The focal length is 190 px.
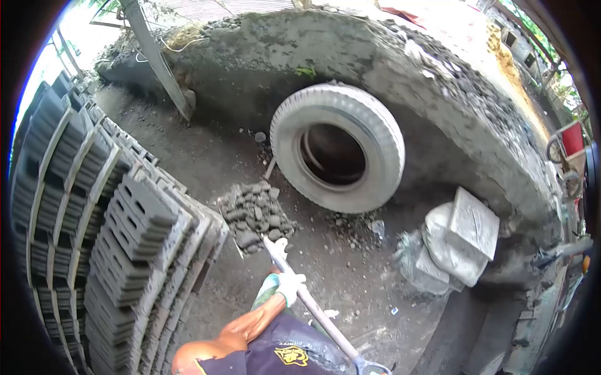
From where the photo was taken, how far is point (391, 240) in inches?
46.25

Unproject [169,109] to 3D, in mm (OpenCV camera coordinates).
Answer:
(-1334, -807, 1436)

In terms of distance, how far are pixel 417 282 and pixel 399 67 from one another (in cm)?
131.7

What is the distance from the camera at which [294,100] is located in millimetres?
839

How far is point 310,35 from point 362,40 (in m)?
0.246

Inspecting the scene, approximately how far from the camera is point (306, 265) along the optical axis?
1199 mm

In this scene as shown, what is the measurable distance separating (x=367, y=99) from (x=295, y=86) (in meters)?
0.454

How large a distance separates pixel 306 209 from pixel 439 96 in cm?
104.8

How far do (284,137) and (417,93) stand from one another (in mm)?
740

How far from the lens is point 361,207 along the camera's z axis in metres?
1.087

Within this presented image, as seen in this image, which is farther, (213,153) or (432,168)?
(213,153)

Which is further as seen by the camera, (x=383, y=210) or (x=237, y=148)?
(x=237, y=148)

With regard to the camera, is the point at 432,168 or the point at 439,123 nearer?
the point at 439,123

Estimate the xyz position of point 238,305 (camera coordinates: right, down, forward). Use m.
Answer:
(-0.449, 0.791, 1.094)

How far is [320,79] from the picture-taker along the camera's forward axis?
0.881 metres

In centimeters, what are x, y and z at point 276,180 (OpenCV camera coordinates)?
(-19.2, -7.2, 133.3)

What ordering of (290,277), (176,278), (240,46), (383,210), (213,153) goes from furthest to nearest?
(213,153) > (383,210) > (240,46) > (176,278) > (290,277)

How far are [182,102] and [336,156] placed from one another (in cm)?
136.1

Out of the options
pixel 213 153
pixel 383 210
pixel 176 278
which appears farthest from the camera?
pixel 213 153

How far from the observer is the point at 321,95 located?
0.748 meters

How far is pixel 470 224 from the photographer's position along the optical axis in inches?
30.23

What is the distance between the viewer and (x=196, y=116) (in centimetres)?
141.7

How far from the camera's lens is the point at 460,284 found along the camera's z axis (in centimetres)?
85.0
